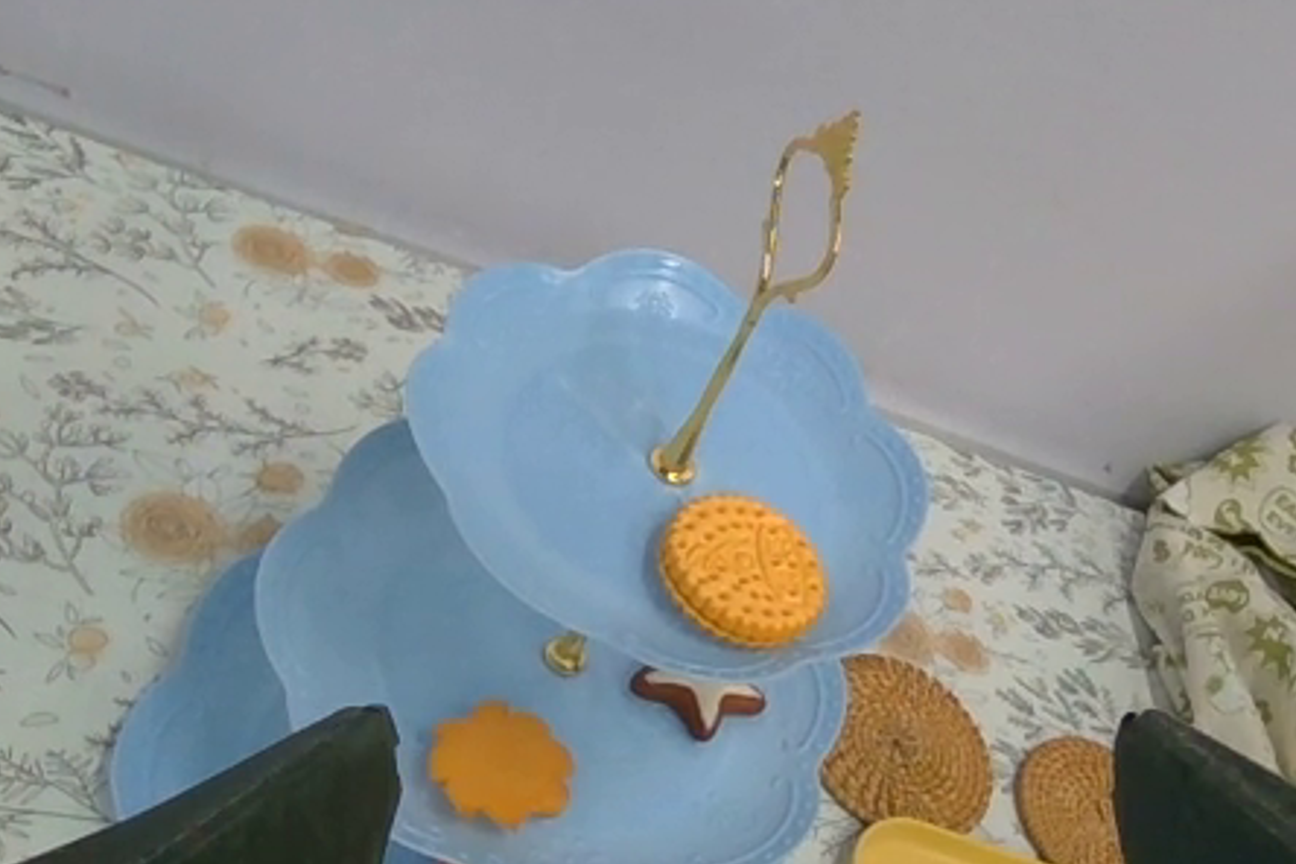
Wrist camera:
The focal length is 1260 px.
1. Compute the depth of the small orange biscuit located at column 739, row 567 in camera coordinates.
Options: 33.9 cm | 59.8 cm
33.9 cm
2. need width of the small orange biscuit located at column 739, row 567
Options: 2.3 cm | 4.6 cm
4.6 cm
